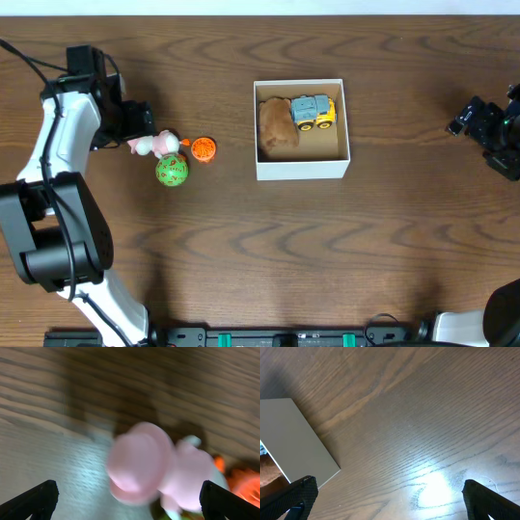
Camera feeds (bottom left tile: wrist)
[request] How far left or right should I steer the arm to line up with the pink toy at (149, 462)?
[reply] Around 1.7 cm to the right.
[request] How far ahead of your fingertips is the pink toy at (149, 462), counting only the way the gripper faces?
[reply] Estimated 1.8 cm.
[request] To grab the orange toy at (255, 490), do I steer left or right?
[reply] It's right for the orange toy at (255, 490).
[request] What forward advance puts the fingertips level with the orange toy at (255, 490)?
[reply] Approx. 4.4 cm.
